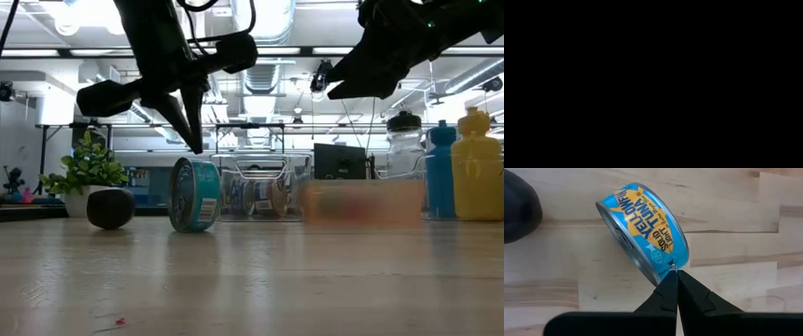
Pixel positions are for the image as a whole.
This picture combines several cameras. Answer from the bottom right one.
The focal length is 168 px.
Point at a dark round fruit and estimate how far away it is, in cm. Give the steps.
Location: (515, 206)
Endpoints: (519, 176), (519, 239)
Size in the image = 239 - 176 = 63 px
Actual size ≈ 4.7 cm
Distance = focal length × actual size / size in the image = 168 × 4.7 / 63 = 12.5 cm
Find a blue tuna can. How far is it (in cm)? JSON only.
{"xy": [644, 230], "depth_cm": 10.5}
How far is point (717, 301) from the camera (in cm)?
6.6
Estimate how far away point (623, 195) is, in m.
0.114
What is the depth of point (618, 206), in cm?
10.9
